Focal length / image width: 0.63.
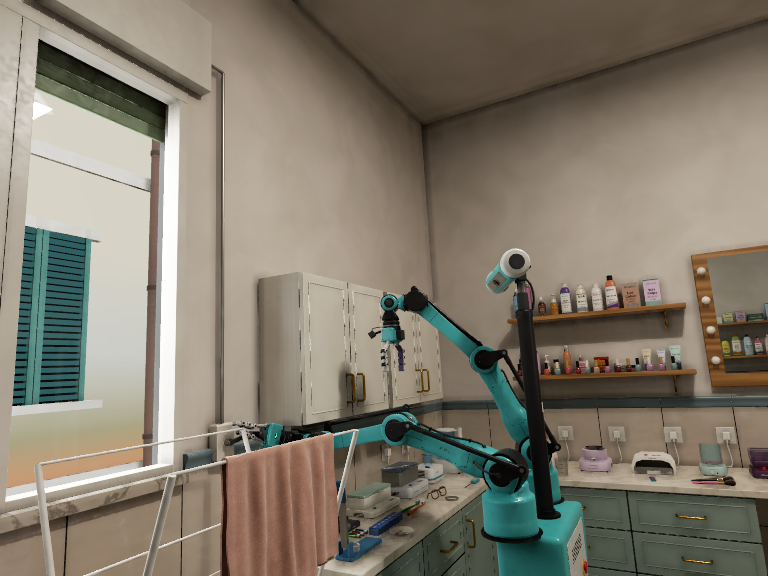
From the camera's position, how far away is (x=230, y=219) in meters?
1.85

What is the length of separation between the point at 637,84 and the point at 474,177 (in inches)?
43.98

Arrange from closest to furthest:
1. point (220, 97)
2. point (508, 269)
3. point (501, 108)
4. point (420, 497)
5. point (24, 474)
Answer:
point (508, 269) → point (220, 97) → point (420, 497) → point (501, 108) → point (24, 474)

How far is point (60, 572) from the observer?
3.920 ft

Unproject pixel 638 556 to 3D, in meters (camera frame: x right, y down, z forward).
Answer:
(1.183, 1.249, 2.280)

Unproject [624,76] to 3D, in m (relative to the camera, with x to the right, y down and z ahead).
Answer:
(1.487, -1.308, 3.033)

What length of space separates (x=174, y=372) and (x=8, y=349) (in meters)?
0.47

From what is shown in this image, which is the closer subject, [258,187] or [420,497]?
[258,187]

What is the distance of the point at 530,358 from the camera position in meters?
1.57

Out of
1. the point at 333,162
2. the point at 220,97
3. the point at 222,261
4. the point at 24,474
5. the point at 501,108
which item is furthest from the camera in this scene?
the point at 24,474

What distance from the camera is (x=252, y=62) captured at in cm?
207.2

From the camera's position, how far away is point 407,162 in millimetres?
3379

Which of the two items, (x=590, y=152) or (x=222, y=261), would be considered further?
(x=590, y=152)

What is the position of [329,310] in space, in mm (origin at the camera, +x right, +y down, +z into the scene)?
(-217, 89, 1950)

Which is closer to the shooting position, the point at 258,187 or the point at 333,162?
the point at 258,187

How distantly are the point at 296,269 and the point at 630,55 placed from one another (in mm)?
2440

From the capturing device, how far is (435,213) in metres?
3.55

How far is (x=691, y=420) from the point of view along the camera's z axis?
2.65m

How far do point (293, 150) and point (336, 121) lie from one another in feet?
1.57

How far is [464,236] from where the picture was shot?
3419 mm

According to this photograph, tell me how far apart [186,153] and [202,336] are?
635 millimetres

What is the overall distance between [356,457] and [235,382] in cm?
87.3

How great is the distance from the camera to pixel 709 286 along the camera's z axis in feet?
8.71
